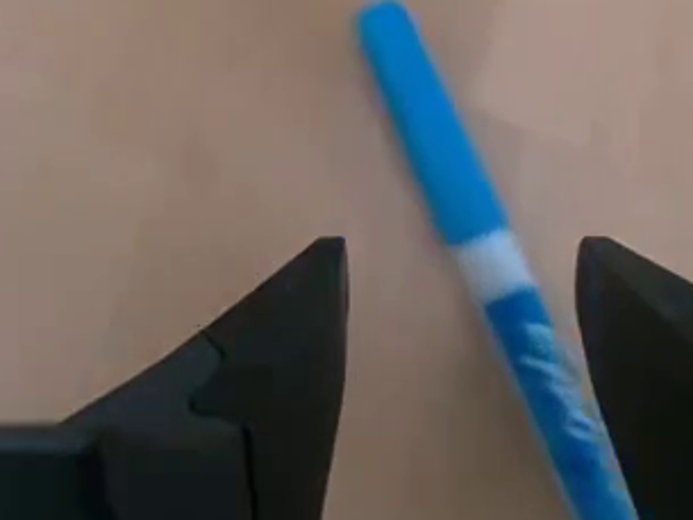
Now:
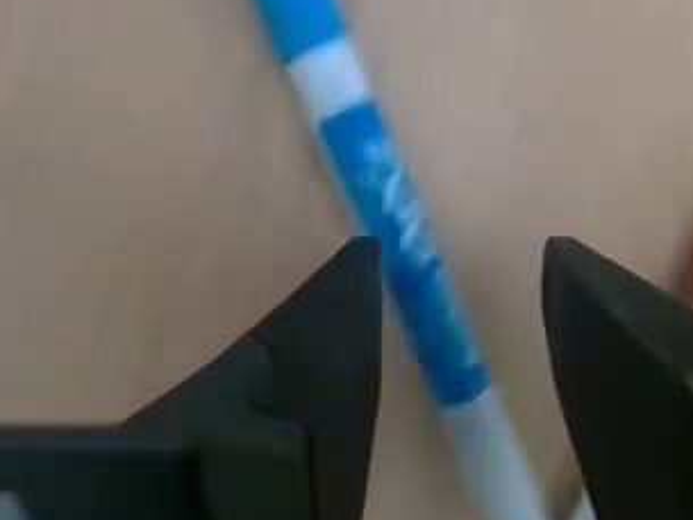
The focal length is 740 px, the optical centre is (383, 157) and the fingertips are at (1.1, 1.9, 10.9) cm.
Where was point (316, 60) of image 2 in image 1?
[479, 247]
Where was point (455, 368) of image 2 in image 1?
out of view
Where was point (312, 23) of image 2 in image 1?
[474, 214]
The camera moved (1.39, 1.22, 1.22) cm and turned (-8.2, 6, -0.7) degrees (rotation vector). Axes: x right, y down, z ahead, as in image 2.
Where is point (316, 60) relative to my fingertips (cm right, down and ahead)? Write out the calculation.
In image 1: (479, 247)
Lens distortion: small
Without the rotation = (479, 247) rotated by (8.2, -6, 0.7) degrees = (400, 141)
Parallax in x = 400 - 316 = 84 px
Pixels from centre = 400 - 383 = 17 px
Depth = (focal length * move right - pixels from centre * move ahead) / parallax = (740 * 1.39 - 17 * 1.22) / 84 = (1028.6 - 20.74) / 84 = 1007.86 / 84 = 12.0 cm
Right of the camera = (x - centre x) * depth / focal length = (316 - 383) * 12.0 / 740 = -1.1 cm
Down from the camera = (y - centre y) * depth / focal length = (60 - 157) * 12.0 / 740 = -1.6 cm
Offset = (right, down, depth) - fingertips = (-1.1, -1.6, 12.0) - (1.1, 1.9, 10.9) = (-2.2, -3.5, 1.1) cm
Would the fingertips close on that exact spot? no
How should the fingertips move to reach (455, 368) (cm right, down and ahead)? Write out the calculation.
In image 1: out of view, so can't triangulate
Depth by eye ≈ 11.7 cm
Right of the camera = (x - centre x) * depth / focal length = (455 - 383) * 11.7 / 740 = 1.1 cm
Down from the camera = (y - centre y) * depth / focal length = (368 - 157) * 11.7 / 740 = 3.3 cm
Offset = (right, down, depth) - fingertips = (1.1, 3.3, 11.7) - (1.1, 1.9, 10.9) = (0.0, 1.4, 0.8) cm
Would the fingertips close on that exact spot? maybe
